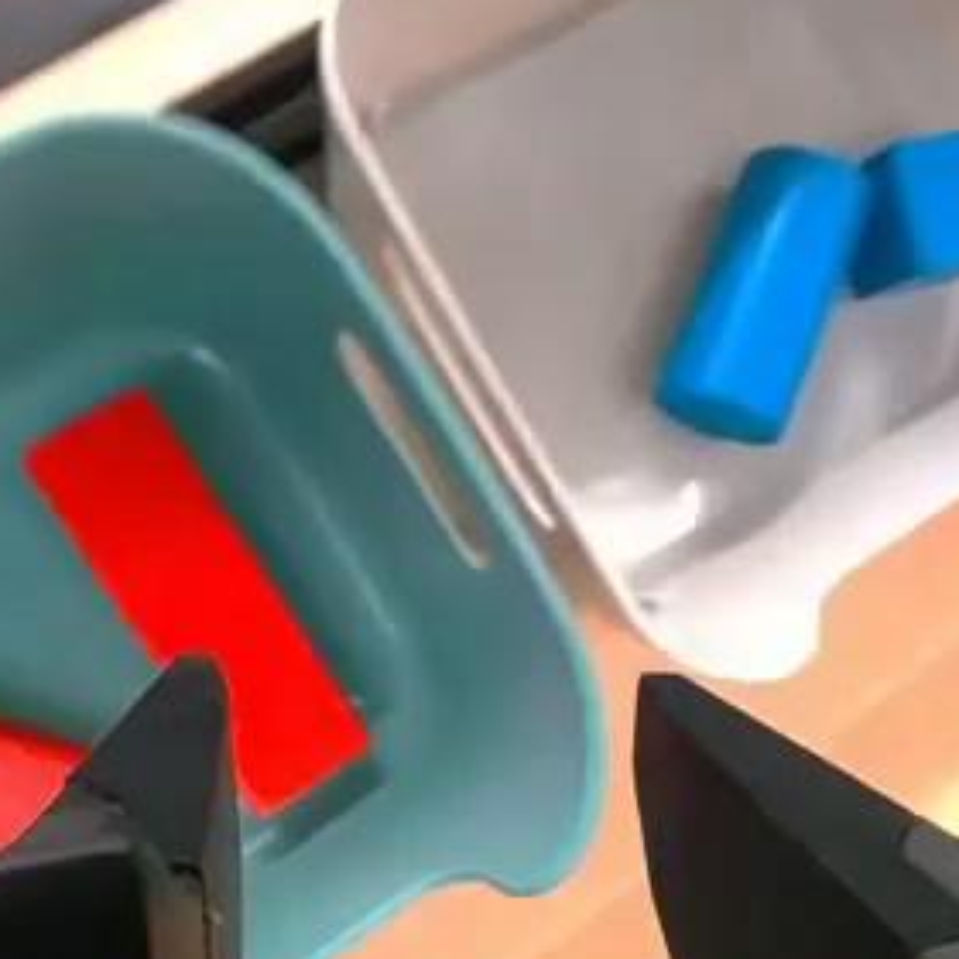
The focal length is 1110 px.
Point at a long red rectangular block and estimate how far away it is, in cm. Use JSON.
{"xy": [128, 491], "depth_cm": 22.9}
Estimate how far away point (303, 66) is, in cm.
23.4
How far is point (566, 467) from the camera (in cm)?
25.8
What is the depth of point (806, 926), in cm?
7.0
